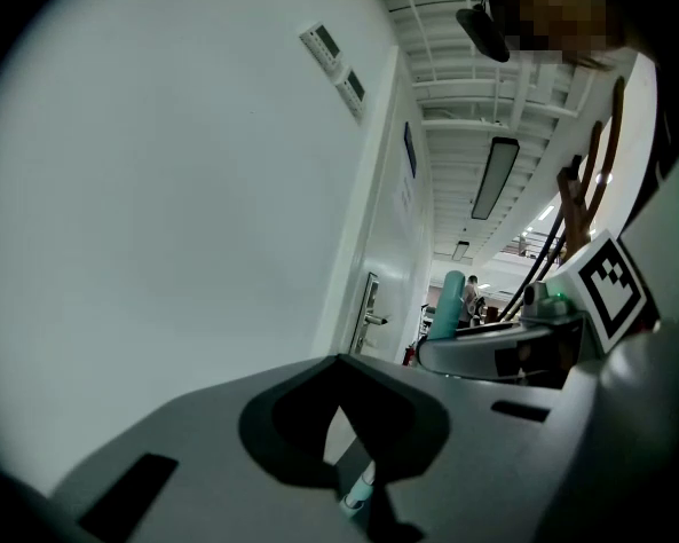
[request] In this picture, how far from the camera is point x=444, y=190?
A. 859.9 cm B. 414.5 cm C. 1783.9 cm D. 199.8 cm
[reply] D
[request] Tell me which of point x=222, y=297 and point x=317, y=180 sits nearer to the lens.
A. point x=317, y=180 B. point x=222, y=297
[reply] B
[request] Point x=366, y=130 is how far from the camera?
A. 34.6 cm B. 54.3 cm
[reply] A
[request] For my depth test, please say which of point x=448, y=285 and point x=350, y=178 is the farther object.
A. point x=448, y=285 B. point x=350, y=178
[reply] B
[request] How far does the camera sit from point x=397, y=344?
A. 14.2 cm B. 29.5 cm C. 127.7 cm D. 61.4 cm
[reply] C
